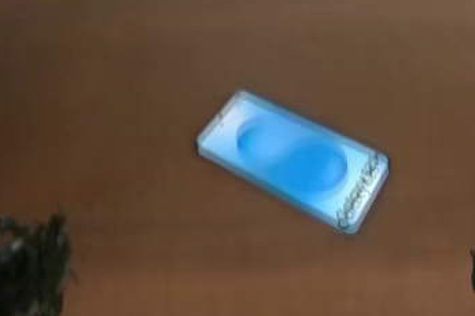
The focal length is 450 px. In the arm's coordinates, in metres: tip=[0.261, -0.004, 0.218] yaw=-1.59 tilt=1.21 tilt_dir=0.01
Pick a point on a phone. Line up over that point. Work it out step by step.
Phone: at (295, 158)
Spot straight below the gripper: below the picture
Error right in the picture ≈ -0.002 m
Error up in the picture ≈ 0.183 m
Picture right, in the arm's axes = (cos(yaw), sin(yaw)) = (cos(-1.59), sin(-1.59)) = (-0.019, -1.000)
Picture up, in the arm's axes = (-sin(yaw), cos(yaw)) = (1.000, -0.019)
Move = error right * picture right + error up * picture up = -0.002 * (-0.019, -1.000) + 0.183 * (1.000, -0.019) = (0.183, -0.001) m
New position = tip + move = (0.261, -0.004) + (0.183, -0.001) = (0.444, -0.005) m
Length of the move = sqrt(0.183^2 + (-0.001)^2) = 0.183 m
Lined up before moving (within 0.02 m)? 0.183 >= 0.02, so no
